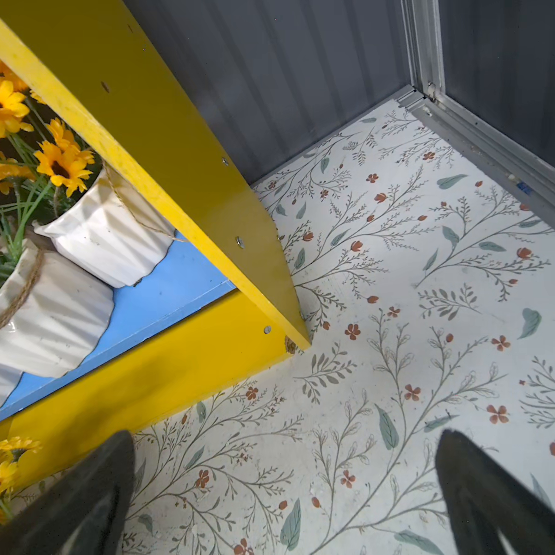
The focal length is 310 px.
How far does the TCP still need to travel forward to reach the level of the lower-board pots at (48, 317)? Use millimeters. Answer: Roughly 137 millimeters.
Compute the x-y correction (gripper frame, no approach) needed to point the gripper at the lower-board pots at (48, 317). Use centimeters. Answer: 18.9 centimeters to the left and 5.0 centimeters down.
